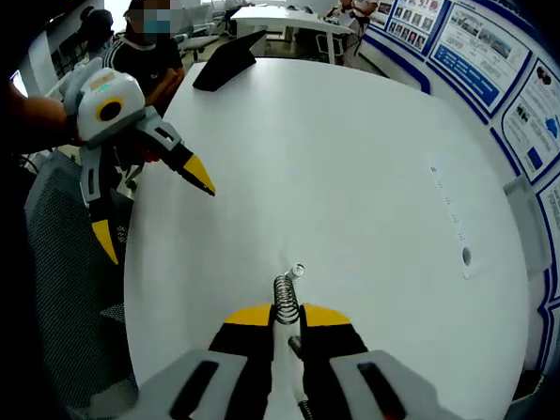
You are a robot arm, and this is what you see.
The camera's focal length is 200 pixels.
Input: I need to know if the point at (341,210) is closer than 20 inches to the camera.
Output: yep
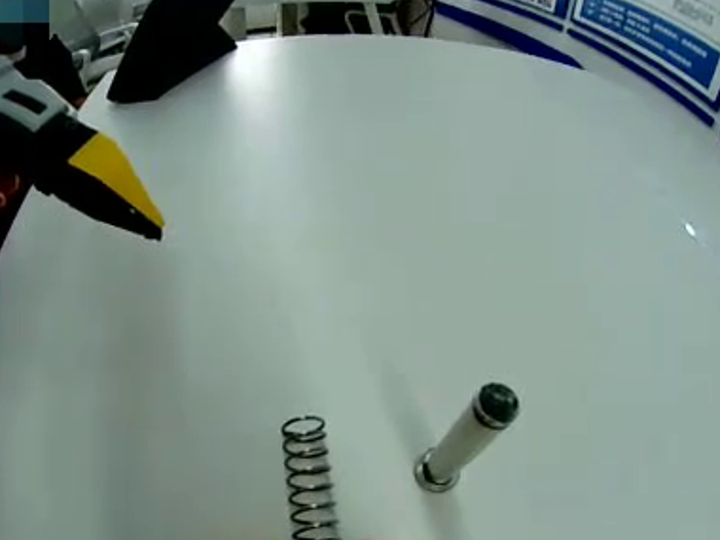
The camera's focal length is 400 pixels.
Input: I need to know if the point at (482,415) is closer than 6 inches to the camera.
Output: yep
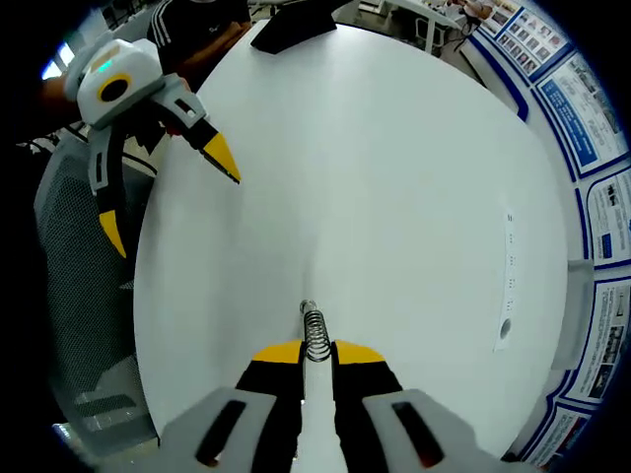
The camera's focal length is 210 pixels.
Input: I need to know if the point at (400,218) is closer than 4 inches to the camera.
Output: nope
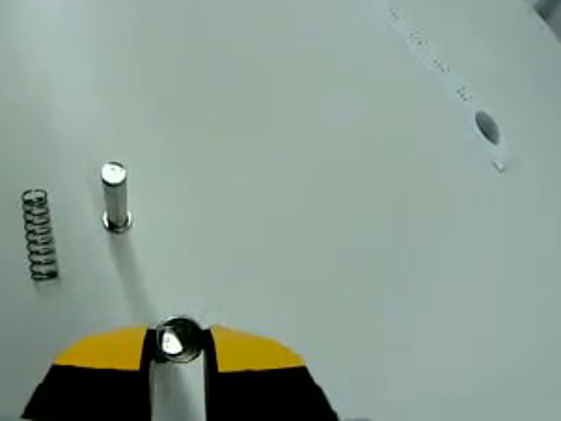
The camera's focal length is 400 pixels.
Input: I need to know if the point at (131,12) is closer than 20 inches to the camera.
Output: yep
